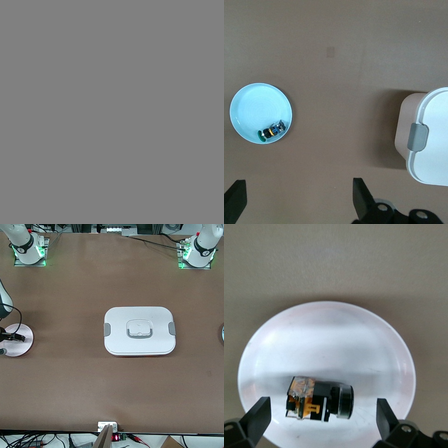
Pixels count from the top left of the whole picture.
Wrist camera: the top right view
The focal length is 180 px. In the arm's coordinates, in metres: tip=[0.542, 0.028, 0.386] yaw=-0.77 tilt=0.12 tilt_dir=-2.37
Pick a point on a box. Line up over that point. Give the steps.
Box: at (437, 135)
Spot straight below the gripper: (309, 108)
Error right in the image ≈ 0.291 m
Error up in the image ≈ -0.043 m
Image right, in the arm's axes = (cos(yaw), sin(yaw)) = (cos(-0.77), sin(-0.77)) = (0.718, -0.696)
Image up, in the arm's axes = (-sin(yaw), cos(yaw)) = (0.696, 0.718)
Move = error right * image right + error up * image up = 0.291 * (0.718, -0.696) + (-0.043) * (0.696, 0.718) = (0.179, -0.233) m
New position = tip + move = (0.542, 0.028) + (0.179, -0.233) = (0.721, -0.205) m
Length of the move = sqrt(0.179^2 + (-0.233)^2) = 0.294 m
Lined up before moving (within 0.02 m)? 0.294 >= 0.02, so no
